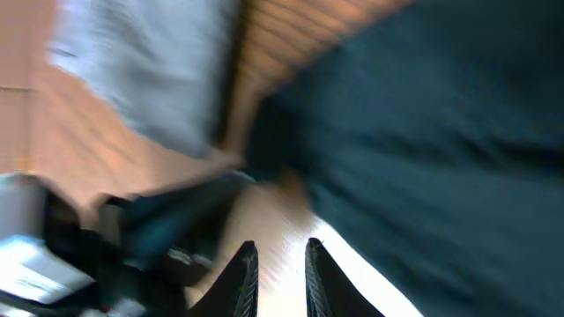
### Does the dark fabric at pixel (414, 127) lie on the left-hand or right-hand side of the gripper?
Right

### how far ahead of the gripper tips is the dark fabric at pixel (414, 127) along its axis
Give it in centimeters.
Around 10.4 centimeters

